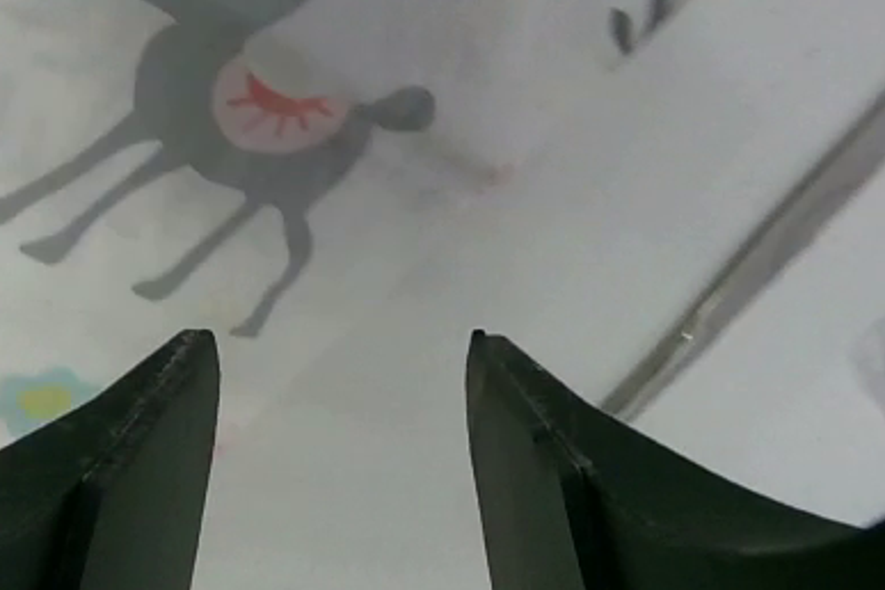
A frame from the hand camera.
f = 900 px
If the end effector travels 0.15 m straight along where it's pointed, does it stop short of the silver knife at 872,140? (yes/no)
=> no
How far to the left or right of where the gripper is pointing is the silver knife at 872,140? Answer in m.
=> 0.128 to the right
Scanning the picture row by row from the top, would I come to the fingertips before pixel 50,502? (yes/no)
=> yes
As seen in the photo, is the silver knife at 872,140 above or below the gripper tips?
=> above
